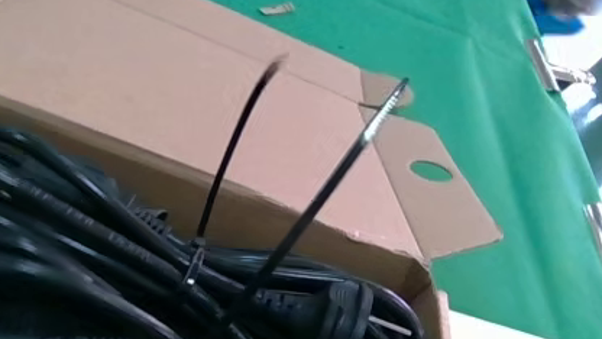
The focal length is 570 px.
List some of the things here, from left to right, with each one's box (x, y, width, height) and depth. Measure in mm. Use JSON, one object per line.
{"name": "black cable tie", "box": [195, 56, 90, 182], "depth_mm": 390}
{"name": "metal clamp", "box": [527, 39, 69, 54], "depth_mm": 554}

